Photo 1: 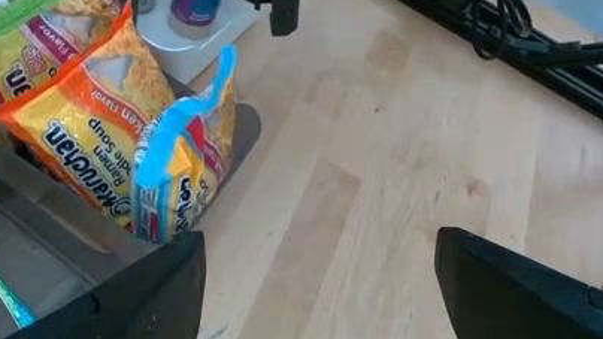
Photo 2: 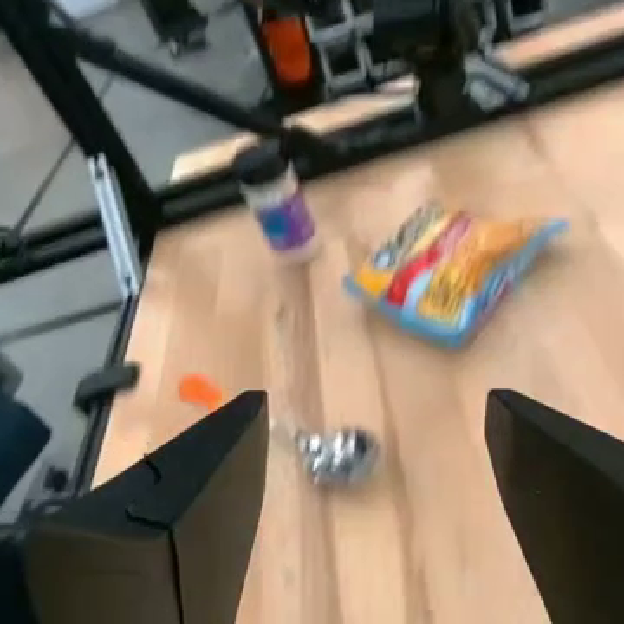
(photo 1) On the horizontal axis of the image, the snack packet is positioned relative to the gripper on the left.
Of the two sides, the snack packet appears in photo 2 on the right.
